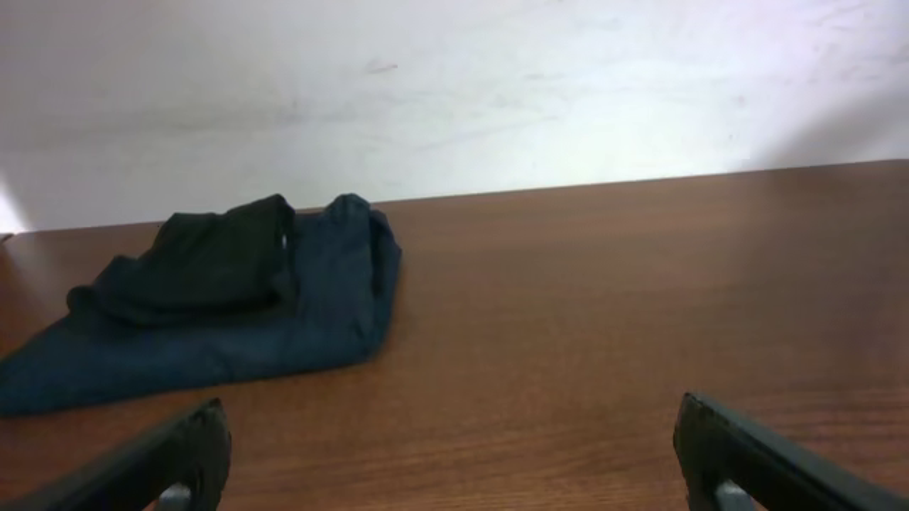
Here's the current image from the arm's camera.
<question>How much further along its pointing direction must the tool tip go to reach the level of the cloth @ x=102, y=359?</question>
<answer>0.185m forward.</answer>
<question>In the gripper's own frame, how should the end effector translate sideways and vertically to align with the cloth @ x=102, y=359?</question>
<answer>Go 0.249m left and 0.135m down.</answer>
